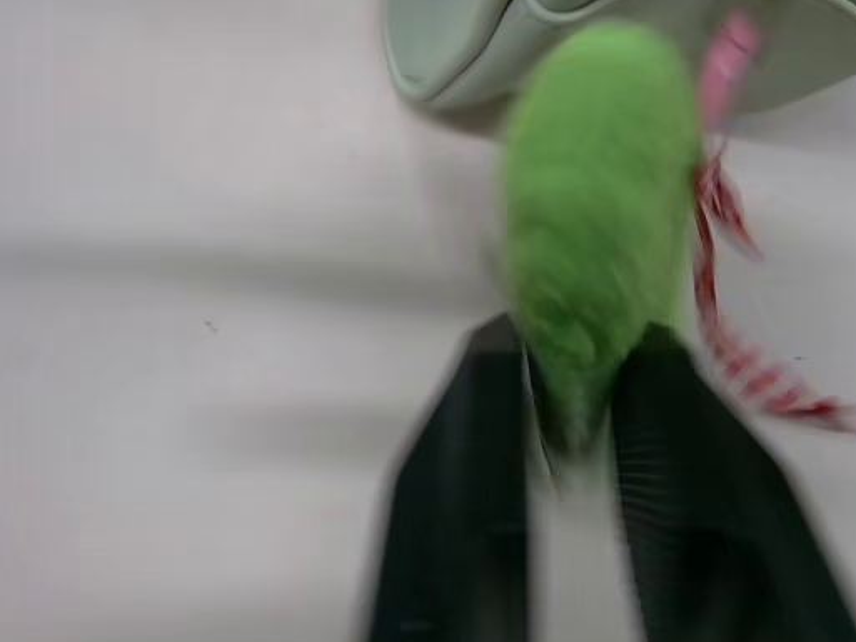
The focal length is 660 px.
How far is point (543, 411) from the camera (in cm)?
8.4
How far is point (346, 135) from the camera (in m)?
0.17
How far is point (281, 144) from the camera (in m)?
0.16
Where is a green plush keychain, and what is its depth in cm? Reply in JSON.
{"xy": [594, 219], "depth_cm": 7.8}
